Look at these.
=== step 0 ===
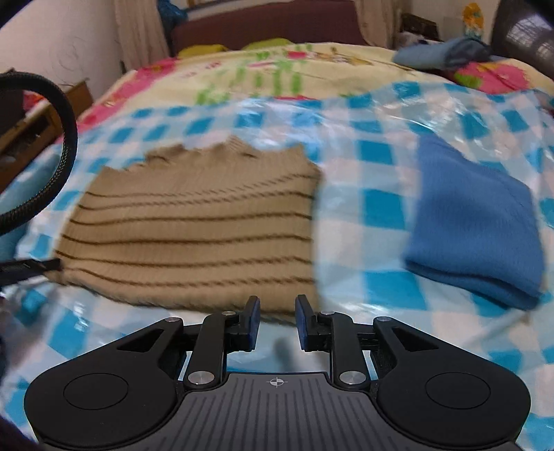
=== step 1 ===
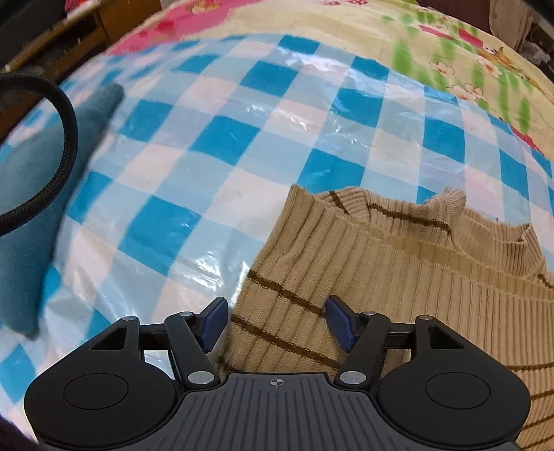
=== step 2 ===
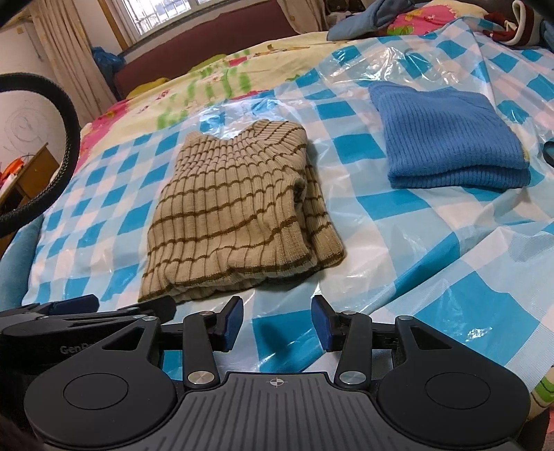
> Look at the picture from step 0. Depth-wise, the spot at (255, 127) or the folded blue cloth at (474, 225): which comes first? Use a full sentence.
Between the folded blue cloth at (474, 225) and the spot at (255, 127), the nearer to the camera turns out to be the folded blue cloth at (474, 225).
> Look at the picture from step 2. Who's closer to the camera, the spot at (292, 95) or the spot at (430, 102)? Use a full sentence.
Looking at the spot at (292, 95) and the spot at (430, 102), what sits nearer the lens is the spot at (430, 102).
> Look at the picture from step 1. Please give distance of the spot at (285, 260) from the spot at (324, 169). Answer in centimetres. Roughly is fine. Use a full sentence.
The segment joining the spot at (285, 260) and the spot at (324, 169) has a length of 11 centimeters.
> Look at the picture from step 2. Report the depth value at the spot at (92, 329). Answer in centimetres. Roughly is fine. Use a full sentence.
The z-distance from the camera to the spot at (92, 329) is 9 centimeters.
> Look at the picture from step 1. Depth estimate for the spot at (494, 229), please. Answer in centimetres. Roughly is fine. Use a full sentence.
The spot at (494, 229) sits 18 centimeters from the camera.
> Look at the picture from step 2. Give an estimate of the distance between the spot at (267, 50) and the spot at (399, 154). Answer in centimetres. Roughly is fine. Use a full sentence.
Between the spot at (267, 50) and the spot at (399, 154), the distance is 96 centimeters.
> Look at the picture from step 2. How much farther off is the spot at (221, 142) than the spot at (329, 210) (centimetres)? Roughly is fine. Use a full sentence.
Relative to the spot at (329, 210), the spot at (221, 142) is further back by 11 centimeters.
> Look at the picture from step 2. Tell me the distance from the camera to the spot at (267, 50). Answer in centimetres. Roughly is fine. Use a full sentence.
The distance between the lens and the spot at (267, 50) is 87 centimeters.
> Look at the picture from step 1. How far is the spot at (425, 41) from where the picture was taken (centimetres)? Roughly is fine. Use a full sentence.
The spot at (425, 41) sits 31 centimeters from the camera.
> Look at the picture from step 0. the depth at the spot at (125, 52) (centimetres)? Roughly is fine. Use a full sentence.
The distance from the camera to the spot at (125, 52) is 160 centimeters.
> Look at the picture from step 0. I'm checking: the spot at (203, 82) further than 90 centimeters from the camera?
No
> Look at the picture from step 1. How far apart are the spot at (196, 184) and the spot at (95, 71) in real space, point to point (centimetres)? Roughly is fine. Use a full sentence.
The vector from the spot at (196, 184) to the spot at (95, 71) has a length of 51 centimeters.
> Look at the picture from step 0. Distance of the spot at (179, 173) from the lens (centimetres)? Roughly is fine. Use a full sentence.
By my estimate, the spot at (179, 173) is 36 centimeters from the camera.
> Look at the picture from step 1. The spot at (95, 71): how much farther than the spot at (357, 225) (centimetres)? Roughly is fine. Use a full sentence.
Seen from the camera, the spot at (95, 71) lies further off than the spot at (357, 225) by about 21 centimeters.
